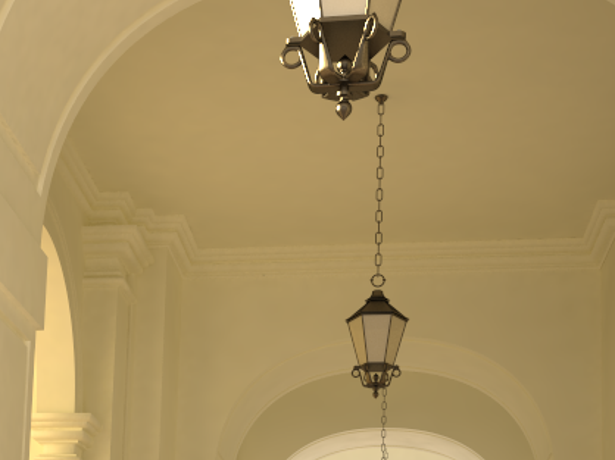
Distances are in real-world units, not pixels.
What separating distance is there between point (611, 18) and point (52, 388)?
565 cm

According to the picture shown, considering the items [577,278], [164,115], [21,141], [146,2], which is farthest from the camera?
[577,278]

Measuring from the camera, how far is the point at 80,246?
12.8 metres

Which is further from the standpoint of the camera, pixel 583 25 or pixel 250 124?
pixel 250 124

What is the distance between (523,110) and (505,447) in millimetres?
7799

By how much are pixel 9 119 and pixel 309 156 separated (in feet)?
19.5

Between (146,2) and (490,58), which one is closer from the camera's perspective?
(146,2)

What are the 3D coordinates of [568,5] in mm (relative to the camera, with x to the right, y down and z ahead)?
(1811, -1518, 10111)

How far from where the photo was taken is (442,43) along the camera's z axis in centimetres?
1057

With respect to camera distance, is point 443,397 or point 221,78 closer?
point 221,78

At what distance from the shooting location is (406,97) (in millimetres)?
11370

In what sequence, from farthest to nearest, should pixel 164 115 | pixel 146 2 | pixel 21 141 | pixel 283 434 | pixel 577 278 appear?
pixel 283 434, pixel 577 278, pixel 164 115, pixel 146 2, pixel 21 141

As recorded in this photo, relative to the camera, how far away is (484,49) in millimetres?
10668

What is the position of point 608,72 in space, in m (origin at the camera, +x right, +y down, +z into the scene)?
(2.31, -1.15, 11.05)

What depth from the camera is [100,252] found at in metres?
12.9

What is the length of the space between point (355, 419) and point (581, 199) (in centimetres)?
624

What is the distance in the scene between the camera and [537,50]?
10702mm

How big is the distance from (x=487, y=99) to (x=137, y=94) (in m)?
2.88

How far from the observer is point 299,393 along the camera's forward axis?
61.6 feet

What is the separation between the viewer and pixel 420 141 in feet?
39.9

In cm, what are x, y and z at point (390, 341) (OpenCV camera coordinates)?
(66, 88, 1048)

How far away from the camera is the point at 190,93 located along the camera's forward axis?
11.2m

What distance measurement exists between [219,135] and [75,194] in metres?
1.61
